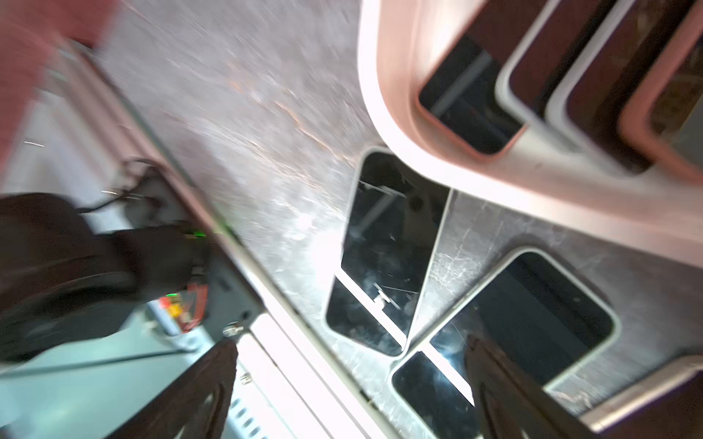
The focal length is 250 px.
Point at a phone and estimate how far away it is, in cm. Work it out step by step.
Location: (399, 205)
Endpoints: (344, 239), (430, 265)
Size in pixels = sqrt((430 - 344)**2 + (265 - 239)**2) = 90 px
Physical size ~ 7.3 cm
Distance from the camera = focal length * physical size / size in pixels = 250 * 7.3 / 90 = 20.3 cm
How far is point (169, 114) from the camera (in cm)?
27.1
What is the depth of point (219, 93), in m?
0.250
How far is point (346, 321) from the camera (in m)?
0.219
